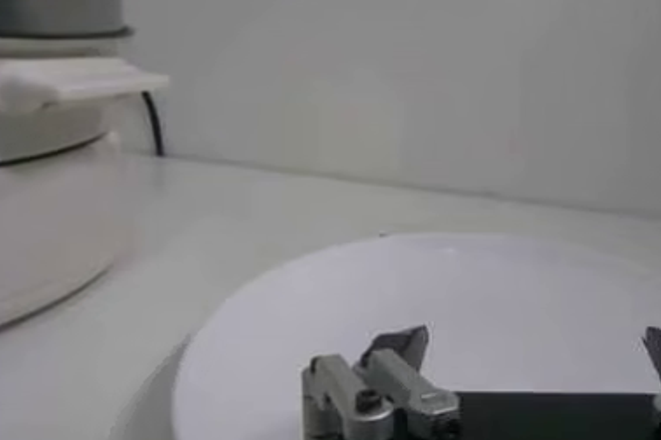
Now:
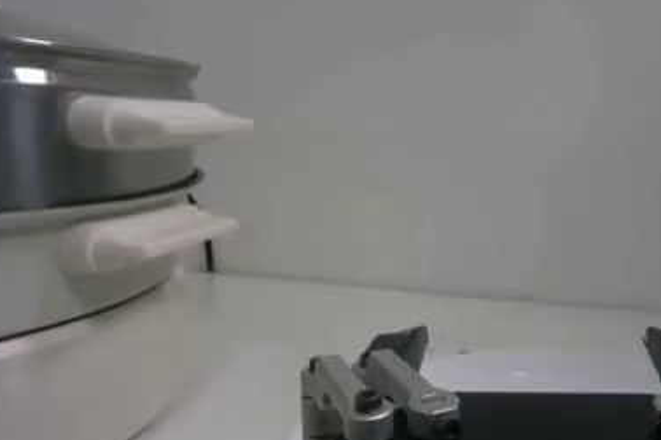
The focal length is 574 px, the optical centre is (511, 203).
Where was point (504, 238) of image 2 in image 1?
[464, 132]
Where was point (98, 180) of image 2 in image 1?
[1, 14]
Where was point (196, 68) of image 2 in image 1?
out of view
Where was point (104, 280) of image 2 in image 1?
[18, 126]
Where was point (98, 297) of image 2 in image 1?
[14, 145]
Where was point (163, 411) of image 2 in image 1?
[101, 276]
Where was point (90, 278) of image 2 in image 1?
[0, 122]
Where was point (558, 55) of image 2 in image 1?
out of view
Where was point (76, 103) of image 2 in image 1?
out of view
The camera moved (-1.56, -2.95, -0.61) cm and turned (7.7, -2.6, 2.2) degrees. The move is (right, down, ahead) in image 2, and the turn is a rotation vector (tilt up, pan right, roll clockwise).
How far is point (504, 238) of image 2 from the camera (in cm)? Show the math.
Match in image 1: (464, 132)
Lens distortion: small
With the camera's turn undone = (464, 132) rotated by (-7.7, 2.6, -2.2) degrees = (489, 211)
Shift in y = 211 − 238 = -27 px
Pixels from centre = 211 − 203 = 8 px
Depth = (focal length × move down − pixels from centre × move ahead) / shift = (574 × (-2.95) − 8 × (-0.61)) / (-27) = (-1693.3 − (-4.88)) / (-27) = -1688.42 / (-27) = 62.5 cm
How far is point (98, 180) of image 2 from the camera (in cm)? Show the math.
Match in image 1: (1, 14)
Lens distortion: small
With the camera's turn undone = (1, 14) rotated by (-7.7, 2.6, -2.2) degrees = (56, 119)
Shift in y = 119 − 180 = -61 px
Pixels from centre = 119 − 203 = -84 px
Depth = (focal length × move down − pixels from centre × move ahead) / shift = (574 × (-2.95) − (-84) × (-0.61)) / (-61) = (-1693.3 − 51.24) / (-61) = -1744.54 / (-61) = 28.6 cm
